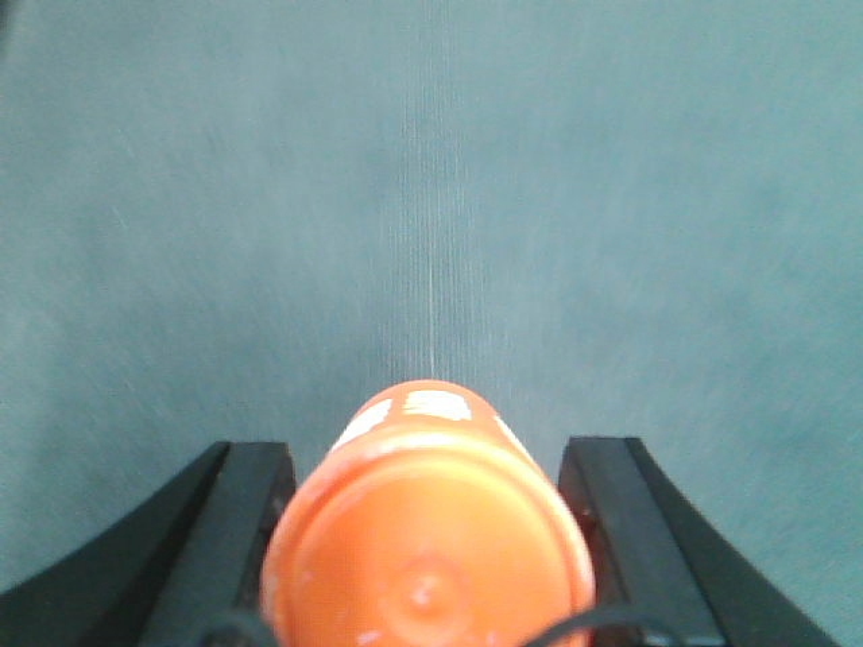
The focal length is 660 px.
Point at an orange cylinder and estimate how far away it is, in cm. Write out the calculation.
Position in the image: (429, 535)
Edge pixels: (285, 513), (568, 513)
Size in pixels = 568 - 285 = 283 px
Actual size ≈ 3.8 cm
Distance from the camera = focal length * actual size / size in pixels = 660 * 3.8 / 283 = 8.9 cm
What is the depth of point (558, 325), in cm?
31.7
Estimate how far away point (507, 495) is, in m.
0.09
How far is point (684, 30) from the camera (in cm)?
40.2
